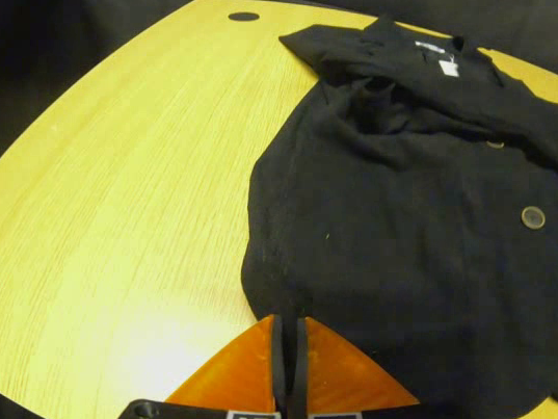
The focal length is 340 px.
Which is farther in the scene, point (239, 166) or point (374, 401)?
point (239, 166)

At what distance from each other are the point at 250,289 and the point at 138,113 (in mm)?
207

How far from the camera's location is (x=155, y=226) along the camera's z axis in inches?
7.75

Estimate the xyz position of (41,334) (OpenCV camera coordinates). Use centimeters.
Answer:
(-13.7, 8.4, 14.0)

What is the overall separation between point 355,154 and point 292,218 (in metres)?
0.083

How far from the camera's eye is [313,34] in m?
0.388

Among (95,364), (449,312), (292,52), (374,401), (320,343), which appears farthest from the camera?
(292,52)

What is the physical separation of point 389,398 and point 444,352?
0.090 metres

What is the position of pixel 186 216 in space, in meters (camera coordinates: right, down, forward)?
(-0.059, 0.006, 0.204)

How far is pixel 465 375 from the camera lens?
13.7 cm

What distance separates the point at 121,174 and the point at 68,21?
819 millimetres

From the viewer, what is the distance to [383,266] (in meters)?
0.182

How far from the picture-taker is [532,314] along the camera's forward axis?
154 millimetres

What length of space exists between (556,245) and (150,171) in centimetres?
31.7

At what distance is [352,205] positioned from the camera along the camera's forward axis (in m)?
0.212

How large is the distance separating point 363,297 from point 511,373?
0.110 metres

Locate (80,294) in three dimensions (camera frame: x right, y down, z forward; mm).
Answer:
(-115, 58, 161)

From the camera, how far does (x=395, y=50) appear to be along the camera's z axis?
37.5 cm

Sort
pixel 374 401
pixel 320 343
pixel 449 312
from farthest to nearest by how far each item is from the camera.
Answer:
pixel 449 312, pixel 320 343, pixel 374 401

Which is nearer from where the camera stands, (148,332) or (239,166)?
(148,332)

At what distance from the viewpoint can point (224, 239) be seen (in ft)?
0.641

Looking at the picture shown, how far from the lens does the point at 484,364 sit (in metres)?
0.139

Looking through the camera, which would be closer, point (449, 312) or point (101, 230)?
point (449, 312)
